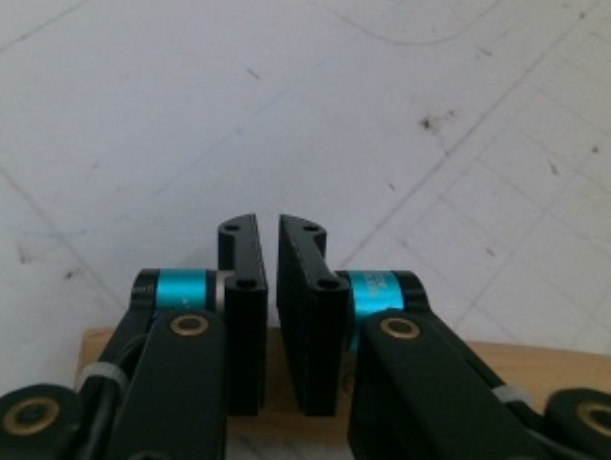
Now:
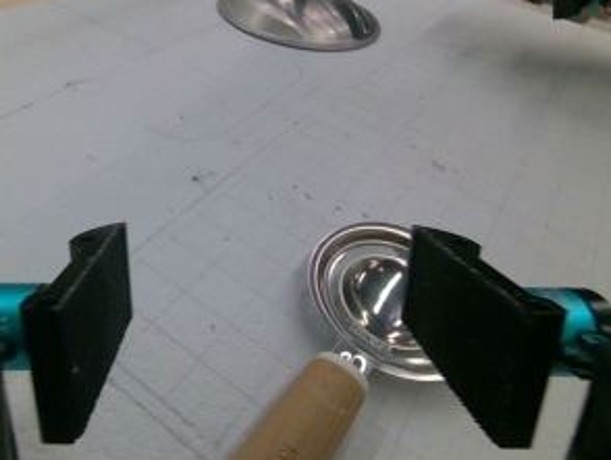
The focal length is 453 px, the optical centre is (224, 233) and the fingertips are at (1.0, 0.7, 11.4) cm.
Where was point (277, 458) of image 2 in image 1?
out of view
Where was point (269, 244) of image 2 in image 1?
[563, 268]
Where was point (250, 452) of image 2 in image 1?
out of view
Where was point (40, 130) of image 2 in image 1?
[169, 16]
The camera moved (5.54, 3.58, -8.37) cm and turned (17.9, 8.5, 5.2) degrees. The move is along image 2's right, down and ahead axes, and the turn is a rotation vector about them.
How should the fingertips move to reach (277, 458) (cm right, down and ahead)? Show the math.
In image 1: out of view, so can't triangulate
Depth by eye ≈ 12.7 cm
Right of the camera = (x − centre x) × depth / focal length = (277 − 224) × 12.7 / 453 = 1.5 cm
Down from the camera = (y − centre y) × depth / focal length = (458 − 233) × 12.7 / 453 = 6.3 cm
From the fingertips = (right, down, depth) − fingertips = (1.5, 6.3, 12.7) − (1.0, 0.7, 11.4) = (0.5, 5.6, 1.3) cm
Between the fingers? no
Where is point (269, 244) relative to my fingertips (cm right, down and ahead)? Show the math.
In image 1: (563, 268)
Lens distortion: small
Corrected for the turn = (563, 268) rotated by (-17.9, -8.5, -5.2) degrees = (493, 380)
Disparity in x = 493 − 269 = 224 px
Pixels from centre = 493 − 224 = 269 px
Depth = (focal length × move right − pixels from centre × move ahead) / disparity = (453 × 5.54 − 269 × (-8.37)) / 224 = (2509.62 − (-2251.53)) / 224 = 4761.15 / 224 = 21.3 cm
Right of the camera = (x − centre x) × depth / focal length = (269 − 224) × 21.3 / 453 = 2.1 cm
Down from the camera = (y − centre y) × depth / focal length = (244 − 233) × 21.3 / 453 = 0.5 cm
From the fingertips = (right, down, depth) − fingertips = (2.1, 0.5, 21.3) − (1.0, 0.7, 11.4) = (1.1, -0.2, 9.9) cm
Between the fingers? no
